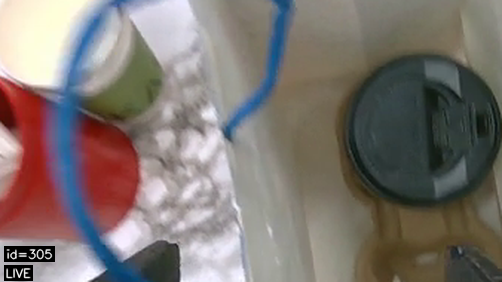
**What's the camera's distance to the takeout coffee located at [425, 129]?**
32.6 cm

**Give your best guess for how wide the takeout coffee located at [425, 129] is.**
8.7 cm

